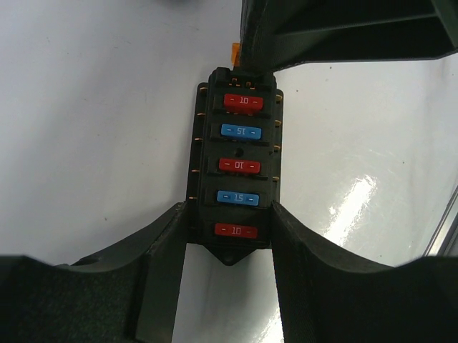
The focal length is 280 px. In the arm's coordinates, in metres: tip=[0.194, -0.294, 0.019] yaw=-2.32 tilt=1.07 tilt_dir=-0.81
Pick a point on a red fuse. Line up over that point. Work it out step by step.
Red fuse: at (237, 103)
Going straight down, the gripper lands at: (217, 206)
Gap right in the picture: about 0.009 m
Gap up in the picture: about 0.049 m
Picture right, in the arm's axes = (cos(yaw), sin(yaw)) = (cos(-2.32), sin(-2.32)) = (-0.681, -0.732)
Picture up, in the arm's axes = (-sin(yaw), cos(yaw)) = (0.732, -0.681)
Move = gap right * picture right + gap up * picture up = 0.009 * (-0.681, -0.732) + 0.049 * (0.732, -0.681) = (0.030, -0.040) m
Target = tip + move = (0.194, -0.294) + (0.030, -0.040) = (0.224, -0.334) m
Distance to move = sqrt(0.030^2 + (-0.040)^2) = 0.050 m
Lined up already (within 0.02 m)? 0.050 >= 0.02, so no
